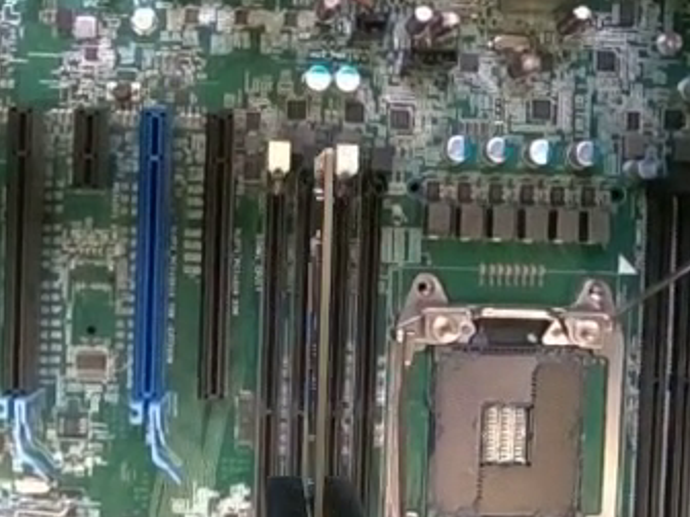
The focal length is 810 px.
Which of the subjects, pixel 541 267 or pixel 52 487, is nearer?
pixel 52 487

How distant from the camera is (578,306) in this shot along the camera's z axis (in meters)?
0.274

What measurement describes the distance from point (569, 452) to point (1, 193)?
0.665ft

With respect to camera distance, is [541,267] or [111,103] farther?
[541,267]

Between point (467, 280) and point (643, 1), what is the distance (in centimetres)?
10.8

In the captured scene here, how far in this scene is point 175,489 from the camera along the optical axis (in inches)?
10.15

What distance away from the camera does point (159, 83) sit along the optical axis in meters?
0.254

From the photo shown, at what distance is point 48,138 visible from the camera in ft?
0.816

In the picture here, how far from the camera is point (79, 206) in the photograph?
0.825 ft

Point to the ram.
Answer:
(325,351)

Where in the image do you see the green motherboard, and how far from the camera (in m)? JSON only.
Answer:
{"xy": [87, 368], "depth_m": 0.253}

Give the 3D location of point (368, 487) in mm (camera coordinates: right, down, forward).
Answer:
(7, 74, 264)

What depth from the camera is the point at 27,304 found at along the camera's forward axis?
0.247 m

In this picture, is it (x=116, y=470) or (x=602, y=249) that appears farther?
(x=602, y=249)

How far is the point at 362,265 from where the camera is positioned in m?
0.260

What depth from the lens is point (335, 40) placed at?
0.261m

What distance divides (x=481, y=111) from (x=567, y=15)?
4.0 cm

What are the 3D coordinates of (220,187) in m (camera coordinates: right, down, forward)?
(-0.039, -0.022, 0.250)

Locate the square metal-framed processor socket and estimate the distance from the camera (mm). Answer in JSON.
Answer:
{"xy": [514, 421], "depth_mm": 272}
